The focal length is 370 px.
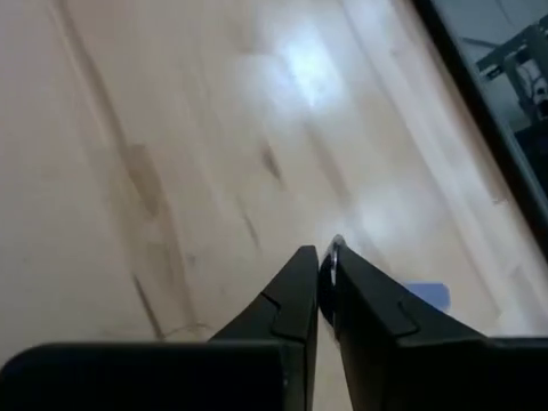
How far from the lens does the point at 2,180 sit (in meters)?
0.125

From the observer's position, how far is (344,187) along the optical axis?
0.218 metres

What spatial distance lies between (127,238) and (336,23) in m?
0.231

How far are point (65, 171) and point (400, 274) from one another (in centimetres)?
17.9

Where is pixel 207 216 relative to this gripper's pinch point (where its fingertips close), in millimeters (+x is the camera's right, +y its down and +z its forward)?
(-45, -14, 54)

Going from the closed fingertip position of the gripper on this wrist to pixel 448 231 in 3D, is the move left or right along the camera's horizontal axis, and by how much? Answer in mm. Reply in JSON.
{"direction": "right", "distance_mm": 111}

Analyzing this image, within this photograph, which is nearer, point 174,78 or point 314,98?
point 174,78

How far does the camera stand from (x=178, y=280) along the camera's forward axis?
14.6 cm

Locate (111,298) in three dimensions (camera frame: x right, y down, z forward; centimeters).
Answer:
(-5.6, 3.2, 13.0)

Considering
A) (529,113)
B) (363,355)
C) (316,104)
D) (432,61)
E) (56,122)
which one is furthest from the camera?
(529,113)

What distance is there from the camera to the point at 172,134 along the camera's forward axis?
0.167 metres

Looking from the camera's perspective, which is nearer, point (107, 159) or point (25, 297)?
point (25, 297)

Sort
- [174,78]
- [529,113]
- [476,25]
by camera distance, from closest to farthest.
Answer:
[174,78]
[529,113]
[476,25]

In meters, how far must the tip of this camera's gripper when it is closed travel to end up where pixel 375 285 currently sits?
0.030

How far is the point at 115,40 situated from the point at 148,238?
0.091 meters

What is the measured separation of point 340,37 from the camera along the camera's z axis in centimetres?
27.8

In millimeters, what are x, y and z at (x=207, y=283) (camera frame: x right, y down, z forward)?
(-27, 31, 151)

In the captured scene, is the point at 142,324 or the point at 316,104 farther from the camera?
the point at 316,104

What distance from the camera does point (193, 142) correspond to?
172mm

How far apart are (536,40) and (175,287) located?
285.8 centimetres

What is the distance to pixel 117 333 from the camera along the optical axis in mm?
127

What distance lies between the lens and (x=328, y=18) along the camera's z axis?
27.7cm

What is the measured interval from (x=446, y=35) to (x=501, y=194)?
0.169m

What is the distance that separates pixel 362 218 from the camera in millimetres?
218

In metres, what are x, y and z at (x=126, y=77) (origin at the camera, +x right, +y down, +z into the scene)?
(-0.064, -0.056, 0.164)

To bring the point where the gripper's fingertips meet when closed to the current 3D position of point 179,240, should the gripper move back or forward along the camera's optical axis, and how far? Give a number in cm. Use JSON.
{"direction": "forward", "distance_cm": 4.3}
